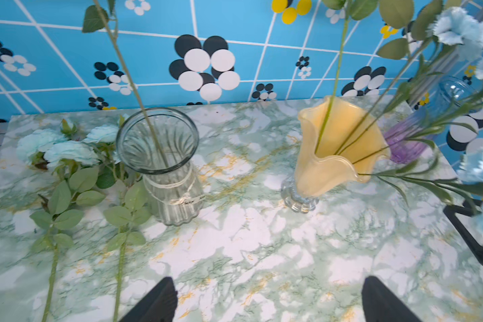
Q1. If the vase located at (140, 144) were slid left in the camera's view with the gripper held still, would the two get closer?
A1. No

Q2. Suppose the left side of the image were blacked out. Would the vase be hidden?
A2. Yes

